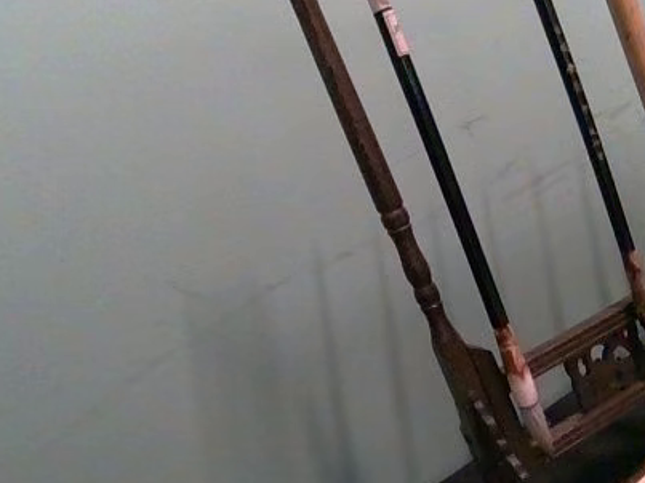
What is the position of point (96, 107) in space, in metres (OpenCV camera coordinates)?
(-0.103, -0.061, 0.300)

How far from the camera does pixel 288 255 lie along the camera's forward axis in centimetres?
32.0

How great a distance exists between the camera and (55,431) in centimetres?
30.2

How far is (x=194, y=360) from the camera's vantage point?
1.028 ft

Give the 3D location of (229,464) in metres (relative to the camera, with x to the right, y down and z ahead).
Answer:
(-0.046, 0.112, 0.319)

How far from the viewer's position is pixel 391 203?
220 millimetres

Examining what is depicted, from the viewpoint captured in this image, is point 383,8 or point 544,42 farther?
point 544,42

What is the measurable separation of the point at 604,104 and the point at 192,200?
24.2 centimetres

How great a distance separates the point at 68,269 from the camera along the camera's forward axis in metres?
0.300

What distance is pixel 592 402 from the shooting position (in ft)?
0.817

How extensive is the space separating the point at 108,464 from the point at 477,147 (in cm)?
24.6

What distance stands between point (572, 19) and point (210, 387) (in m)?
0.285

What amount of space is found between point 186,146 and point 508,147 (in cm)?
17.1

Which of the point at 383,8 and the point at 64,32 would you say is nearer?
the point at 383,8

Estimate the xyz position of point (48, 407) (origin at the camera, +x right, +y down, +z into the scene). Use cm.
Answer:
(-12.6, 7.7, 30.1)

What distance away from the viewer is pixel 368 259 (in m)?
0.329

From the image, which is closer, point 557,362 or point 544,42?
point 557,362

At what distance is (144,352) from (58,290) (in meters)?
0.048

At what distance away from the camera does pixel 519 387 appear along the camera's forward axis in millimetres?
234

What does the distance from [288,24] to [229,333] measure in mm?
155

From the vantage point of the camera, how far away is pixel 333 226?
0.324 m
